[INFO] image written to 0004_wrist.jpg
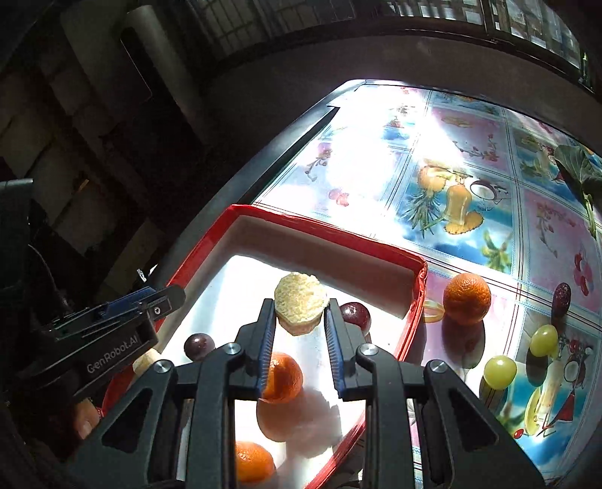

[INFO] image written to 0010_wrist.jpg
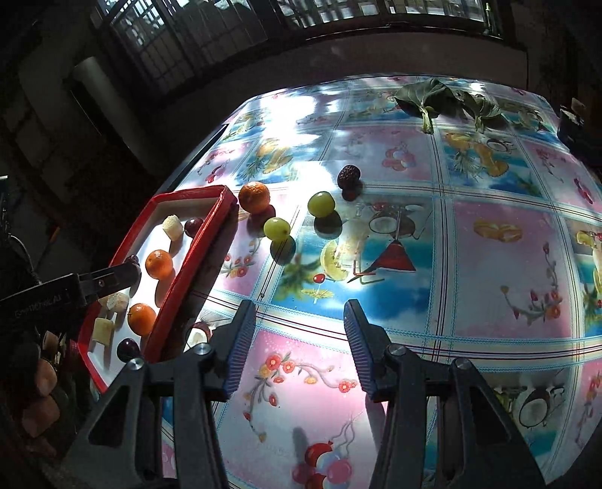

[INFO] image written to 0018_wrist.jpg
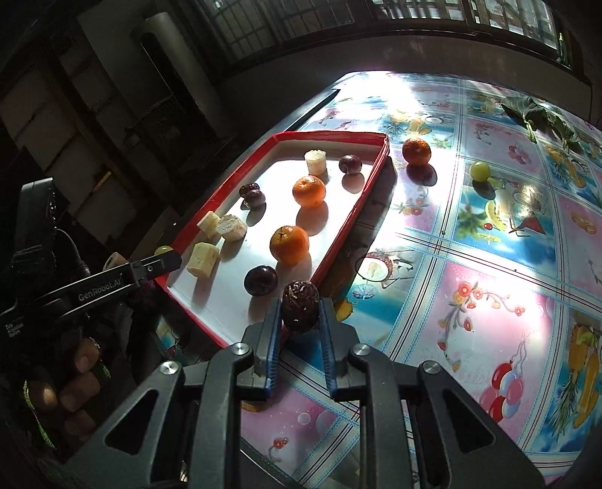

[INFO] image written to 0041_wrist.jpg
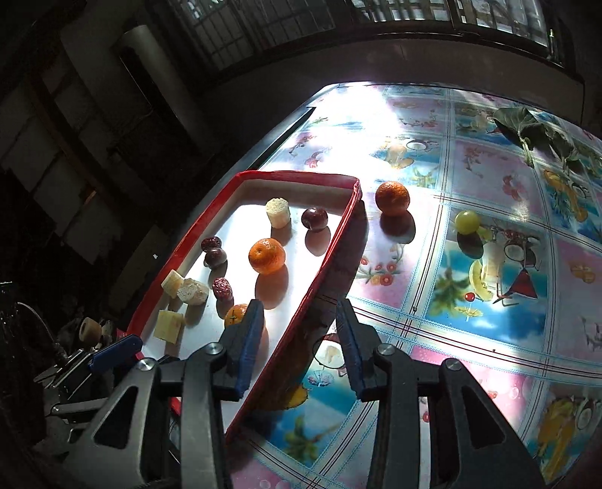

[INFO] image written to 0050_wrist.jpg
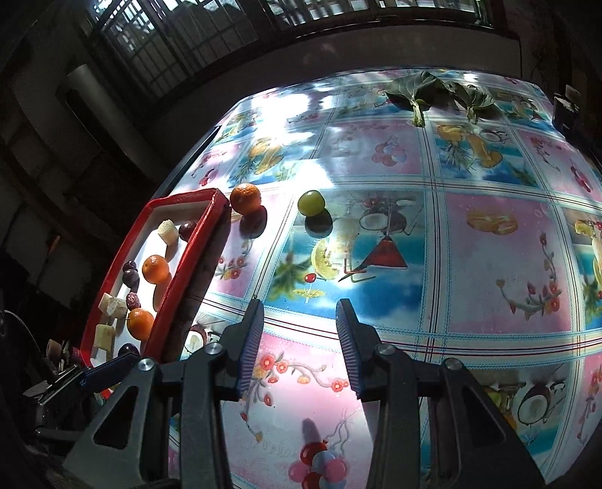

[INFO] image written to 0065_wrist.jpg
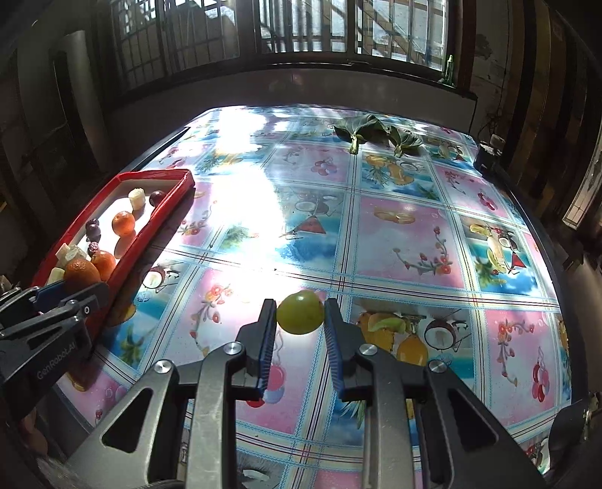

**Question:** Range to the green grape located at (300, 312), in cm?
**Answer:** 11.3 cm.

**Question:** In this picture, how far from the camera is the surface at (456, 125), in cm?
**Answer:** 102.1 cm.

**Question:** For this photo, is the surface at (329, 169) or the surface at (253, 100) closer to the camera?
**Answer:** The surface at (329, 169).

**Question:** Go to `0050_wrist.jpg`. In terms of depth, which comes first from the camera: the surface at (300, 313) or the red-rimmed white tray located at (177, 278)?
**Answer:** The surface at (300, 313).

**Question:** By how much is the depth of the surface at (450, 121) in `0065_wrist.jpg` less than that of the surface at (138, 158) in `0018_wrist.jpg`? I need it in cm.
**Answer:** 35.5 cm.

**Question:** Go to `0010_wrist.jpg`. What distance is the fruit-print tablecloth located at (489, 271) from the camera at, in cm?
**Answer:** 13.4 cm.

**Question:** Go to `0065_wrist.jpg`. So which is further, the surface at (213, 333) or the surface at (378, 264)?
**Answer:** The surface at (378, 264).

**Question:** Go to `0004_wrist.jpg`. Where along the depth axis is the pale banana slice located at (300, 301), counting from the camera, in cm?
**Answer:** 11.7 cm.

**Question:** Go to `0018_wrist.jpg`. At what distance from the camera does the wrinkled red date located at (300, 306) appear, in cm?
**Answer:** 11.9 cm.

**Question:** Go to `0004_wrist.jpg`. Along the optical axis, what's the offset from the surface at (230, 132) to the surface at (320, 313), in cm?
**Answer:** -163.6 cm.

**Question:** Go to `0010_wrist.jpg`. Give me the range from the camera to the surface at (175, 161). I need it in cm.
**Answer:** 178.7 cm.

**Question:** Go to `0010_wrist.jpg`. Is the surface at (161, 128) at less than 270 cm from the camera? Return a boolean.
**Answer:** True

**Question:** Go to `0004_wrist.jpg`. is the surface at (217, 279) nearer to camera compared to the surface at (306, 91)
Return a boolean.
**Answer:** True

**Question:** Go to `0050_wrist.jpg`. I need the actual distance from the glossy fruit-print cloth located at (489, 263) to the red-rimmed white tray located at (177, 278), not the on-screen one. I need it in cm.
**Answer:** 27.9 cm.

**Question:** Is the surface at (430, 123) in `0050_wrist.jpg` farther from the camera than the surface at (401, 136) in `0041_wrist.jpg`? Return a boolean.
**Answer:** False

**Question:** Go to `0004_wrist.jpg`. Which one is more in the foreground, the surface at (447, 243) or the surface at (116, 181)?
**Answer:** The surface at (447, 243).

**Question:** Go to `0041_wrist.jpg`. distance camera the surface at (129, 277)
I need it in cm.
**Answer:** 134.2 cm.

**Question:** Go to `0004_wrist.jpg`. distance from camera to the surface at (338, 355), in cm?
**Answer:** 7.5 cm.

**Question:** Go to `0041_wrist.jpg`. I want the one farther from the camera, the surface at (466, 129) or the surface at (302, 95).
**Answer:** The surface at (302, 95).

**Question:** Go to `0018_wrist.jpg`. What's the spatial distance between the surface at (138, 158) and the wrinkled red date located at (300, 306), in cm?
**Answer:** 188.9 cm.

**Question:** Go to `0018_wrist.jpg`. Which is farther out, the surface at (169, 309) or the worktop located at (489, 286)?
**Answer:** The surface at (169, 309).

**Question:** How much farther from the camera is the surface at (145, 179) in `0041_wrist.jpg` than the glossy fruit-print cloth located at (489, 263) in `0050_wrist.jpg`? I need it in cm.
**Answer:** 124.7 cm.

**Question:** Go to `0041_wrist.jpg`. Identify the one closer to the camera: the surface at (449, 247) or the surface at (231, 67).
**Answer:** The surface at (449, 247).

